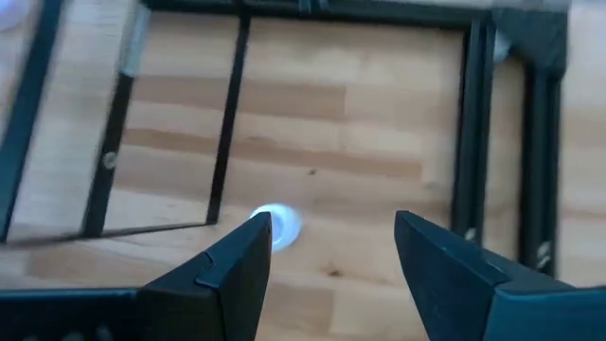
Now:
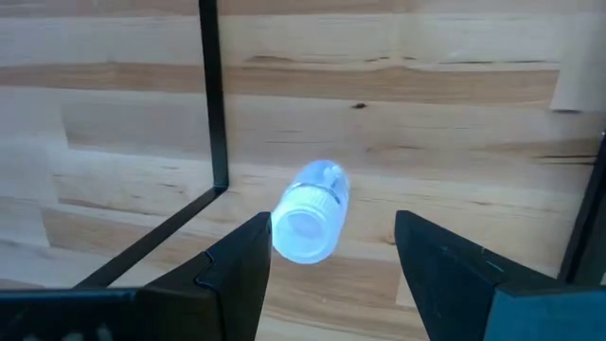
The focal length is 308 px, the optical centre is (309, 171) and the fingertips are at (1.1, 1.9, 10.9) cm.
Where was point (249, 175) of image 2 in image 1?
[230, 215]
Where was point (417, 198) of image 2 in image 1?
[342, 236]
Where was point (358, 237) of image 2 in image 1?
[303, 268]
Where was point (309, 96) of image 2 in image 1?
[282, 164]
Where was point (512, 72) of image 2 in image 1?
[398, 159]
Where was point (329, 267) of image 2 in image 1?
[279, 295]
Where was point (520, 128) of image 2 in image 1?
[404, 192]
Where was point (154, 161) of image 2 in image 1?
[160, 200]
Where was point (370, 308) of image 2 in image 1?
[310, 336]
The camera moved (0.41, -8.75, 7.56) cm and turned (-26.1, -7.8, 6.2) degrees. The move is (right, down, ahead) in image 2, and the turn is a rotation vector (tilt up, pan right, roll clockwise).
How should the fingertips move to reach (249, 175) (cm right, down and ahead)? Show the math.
Same point in image 1: (230, 215)
Lens distortion: small
With the camera's turn undone = (230, 215) rotated by (26.1, 7.8, -6.2) degrees = (270, 78)
Shift in y = 78 - 175 = -97 px
Pixels from centre = 78 - 171 = -93 px
Depth = (focal length * move down - pixels from centre * move ahead) / shift = (308 * (-8.75) - (-93) * 7.56) / (-97) = (-2695 - (-703.08)) / (-97) = -1991.92 / (-97) = 20.5 cm
Right of the camera = (x - centre x) * depth / focal length = (249 - 309) * 20.5 / 308 = -4.0 cm
Down from the camera = (y - centre y) * depth / focal length = (175 - 171) * 20.5 / 308 = 0.3 cm
Offset = (right, down, depth) - fingertips = (-4.0, 0.3, 20.5) - (1.1, 1.9, 10.9) = (-5.1, -1.6, 9.6) cm
Would closing now pinch that exact spot? no
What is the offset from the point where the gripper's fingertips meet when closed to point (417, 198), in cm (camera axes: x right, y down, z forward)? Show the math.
Same point in image 1: (342, 236)
Lens distortion: small
With the camera's turn undone = (342, 236) rotated by (26.1, 7.8, -6.2) degrees = (386, 86)
Shift in y = 86 - 198 = -112 px
Pixels from centre = 86 - 171 = -85 px
Depth = (focal length * move down - pixels from centre * move ahead) / shift = (308 * (-8.75) - (-85) * 7.56) / (-112) = (-2695 - (-642.6)) / (-112) = -2052.4 / (-112) = 18.3 cm
Right of the camera = (x - centre x) * depth / focal length = (417 - 309) * 18.3 / 308 = 6.4 cm
Down from the camera = (y - centre y) * depth / focal length = (198 - 171) * 18.3 / 308 = 1.6 cm
Offset = (right, down, depth) - fingertips = (6.4, 1.6, 18.3) - (1.1, 1.9, 10.9) = (5.3, -0.3, 7.4) cm
Would closing now pinch that exact spot? no
